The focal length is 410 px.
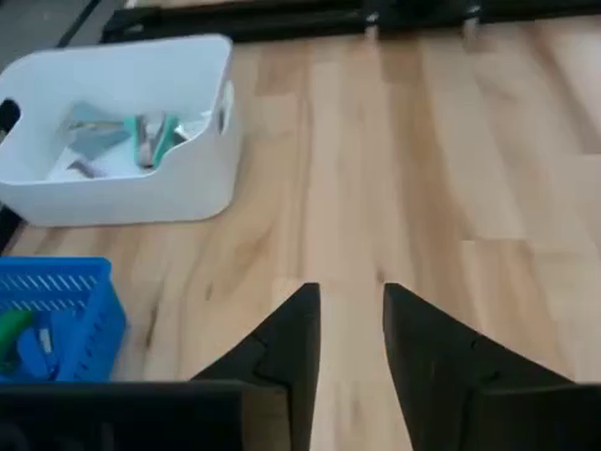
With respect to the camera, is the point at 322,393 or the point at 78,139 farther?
the point at 78,139

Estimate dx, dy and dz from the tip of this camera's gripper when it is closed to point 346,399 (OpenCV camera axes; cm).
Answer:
(1.2, 7.9, 12.0)

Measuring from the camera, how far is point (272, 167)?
351 millimetres

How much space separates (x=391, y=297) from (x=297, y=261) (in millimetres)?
195

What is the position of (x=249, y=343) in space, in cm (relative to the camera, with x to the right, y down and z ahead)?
(-0.9, 2.1, 7.1)

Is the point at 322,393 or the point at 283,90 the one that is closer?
the point at 322,393

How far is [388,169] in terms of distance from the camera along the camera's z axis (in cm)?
33.1

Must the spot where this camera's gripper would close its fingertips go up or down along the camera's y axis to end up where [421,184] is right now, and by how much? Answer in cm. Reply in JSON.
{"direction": "up", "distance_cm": 5.2}

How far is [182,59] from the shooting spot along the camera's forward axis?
0.350 m

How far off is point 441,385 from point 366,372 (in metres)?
0.179

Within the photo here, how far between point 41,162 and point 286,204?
9.01 inches

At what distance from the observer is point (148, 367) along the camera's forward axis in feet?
0.844

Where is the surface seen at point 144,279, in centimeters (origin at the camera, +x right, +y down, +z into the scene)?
(-11.3, 4.0, 29.9)

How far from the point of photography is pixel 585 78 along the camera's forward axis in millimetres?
368

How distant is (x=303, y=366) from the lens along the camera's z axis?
2.58 inches

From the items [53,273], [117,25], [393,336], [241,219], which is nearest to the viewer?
[393,336]

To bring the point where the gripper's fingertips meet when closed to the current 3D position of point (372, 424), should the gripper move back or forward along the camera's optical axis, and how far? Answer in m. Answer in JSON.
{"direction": "forward", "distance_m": 0.110}

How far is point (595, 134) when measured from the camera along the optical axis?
1.063 ft

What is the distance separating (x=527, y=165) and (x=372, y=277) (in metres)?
0.160

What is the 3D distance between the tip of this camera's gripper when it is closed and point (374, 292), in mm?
163

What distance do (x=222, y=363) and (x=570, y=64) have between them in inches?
18.08

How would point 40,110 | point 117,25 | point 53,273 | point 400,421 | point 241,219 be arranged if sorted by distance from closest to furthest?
point 400,421 → point 53,273 → point 241,219 → point 40,110 → point 117,25

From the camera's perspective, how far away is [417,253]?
28.0cm

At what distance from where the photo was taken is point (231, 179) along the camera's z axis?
329mm

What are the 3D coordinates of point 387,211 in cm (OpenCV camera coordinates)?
(6.6, -1.1, 30.6)

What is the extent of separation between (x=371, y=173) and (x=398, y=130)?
5.7 centimetres

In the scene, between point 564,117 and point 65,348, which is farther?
point 564,117
